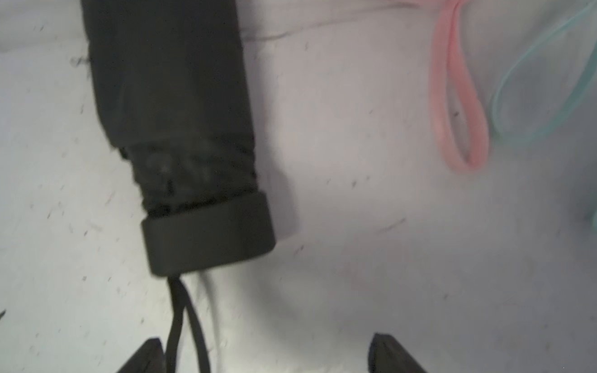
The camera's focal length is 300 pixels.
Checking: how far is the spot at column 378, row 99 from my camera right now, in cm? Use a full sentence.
The spot at column 378, row 99 is at a depth of 13.9 cm.
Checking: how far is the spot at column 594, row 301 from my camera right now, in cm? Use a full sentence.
The spot at column 594, row 301 is at a depth of 13.1 cm.
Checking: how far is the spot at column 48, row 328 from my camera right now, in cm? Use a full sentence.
The spot at column 48, row 328 is at a depth of 14.0 cm.
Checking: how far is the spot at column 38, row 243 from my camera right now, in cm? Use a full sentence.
The spot at column 38, row 243 is at a depth of 14.3 cm.
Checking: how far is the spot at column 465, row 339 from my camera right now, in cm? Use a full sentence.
The spot at column 465, row 339 is at a depth of 13.2 cm.
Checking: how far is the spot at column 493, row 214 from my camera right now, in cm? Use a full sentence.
The spot at column 493, row 214 is at a depth of 13.5 cm.
